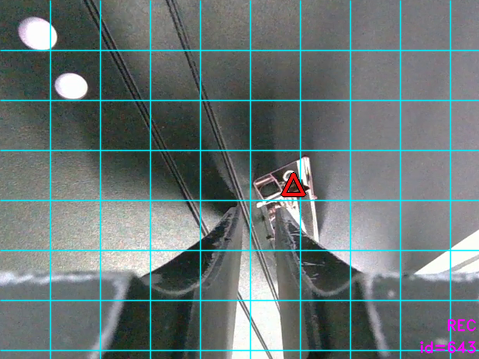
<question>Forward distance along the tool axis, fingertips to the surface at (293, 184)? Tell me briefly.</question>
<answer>About 15 millimetres along the axis.</answer>
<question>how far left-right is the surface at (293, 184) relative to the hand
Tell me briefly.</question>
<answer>Should be 17 millimetres right.</answer>
